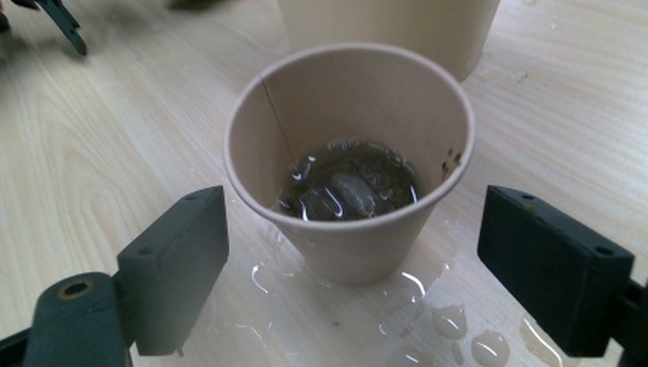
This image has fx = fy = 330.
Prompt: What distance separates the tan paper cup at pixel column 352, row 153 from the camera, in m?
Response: Around 0.150 m.

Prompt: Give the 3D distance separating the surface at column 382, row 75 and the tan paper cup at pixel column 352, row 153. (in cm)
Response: Around 4.0 cm.

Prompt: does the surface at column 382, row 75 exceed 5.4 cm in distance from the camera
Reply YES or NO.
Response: YES.

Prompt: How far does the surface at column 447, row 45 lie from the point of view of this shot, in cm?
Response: Around 17.8 cm.

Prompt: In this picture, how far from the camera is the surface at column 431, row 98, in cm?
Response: Around 11.3 cm.

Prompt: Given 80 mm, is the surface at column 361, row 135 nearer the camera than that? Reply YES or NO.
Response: NO.

